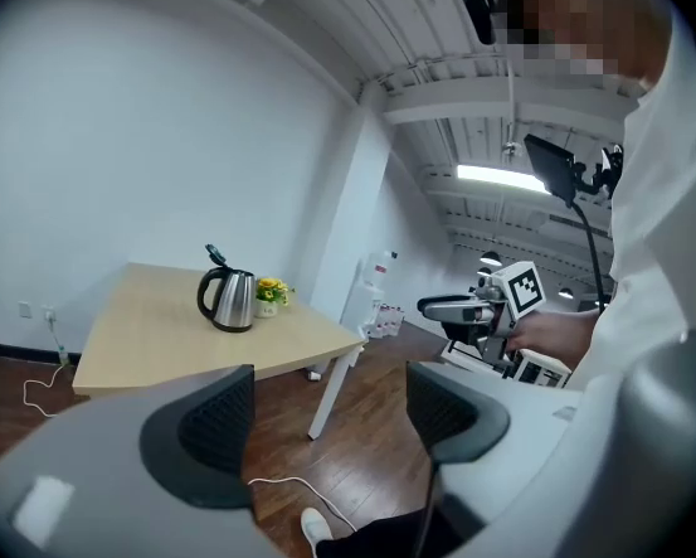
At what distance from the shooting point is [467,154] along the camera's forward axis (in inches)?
84.93

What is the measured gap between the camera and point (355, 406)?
4.549 feet

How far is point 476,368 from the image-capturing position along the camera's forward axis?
2.650 m

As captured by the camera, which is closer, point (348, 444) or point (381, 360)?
point (348, 444)

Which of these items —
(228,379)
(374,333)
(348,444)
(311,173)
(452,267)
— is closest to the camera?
(228,379)

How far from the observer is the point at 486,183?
2.578 metres

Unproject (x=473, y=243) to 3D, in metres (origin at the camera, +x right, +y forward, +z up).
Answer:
(3.723, 5.073, 1.008)

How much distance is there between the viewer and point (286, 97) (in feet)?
3.484

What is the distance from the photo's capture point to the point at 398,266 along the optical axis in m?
3.290

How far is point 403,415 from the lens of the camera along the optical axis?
141.3cm

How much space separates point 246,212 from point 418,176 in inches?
110.25

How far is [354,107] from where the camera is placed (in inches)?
58.87

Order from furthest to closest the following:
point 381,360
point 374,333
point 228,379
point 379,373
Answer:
1. point 374,333
2. point 381,360
3. point 379,373
4. point 228,379

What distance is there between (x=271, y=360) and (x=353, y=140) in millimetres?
1804

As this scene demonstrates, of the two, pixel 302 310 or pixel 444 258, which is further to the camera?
pixel 444 258

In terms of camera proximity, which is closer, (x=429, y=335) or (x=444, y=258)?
(x=429, y=335)

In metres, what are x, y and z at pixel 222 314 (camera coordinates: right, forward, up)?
(-0.423, 0.560, -0.123)

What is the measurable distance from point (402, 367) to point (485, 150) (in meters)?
3.018

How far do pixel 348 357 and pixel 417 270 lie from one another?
3.499 meters

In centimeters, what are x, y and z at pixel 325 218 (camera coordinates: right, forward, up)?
(-19.4, 159.8, 52.8)

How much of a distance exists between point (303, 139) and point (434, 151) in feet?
6.932

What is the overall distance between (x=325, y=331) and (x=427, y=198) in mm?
3527

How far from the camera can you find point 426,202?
11.281 ft
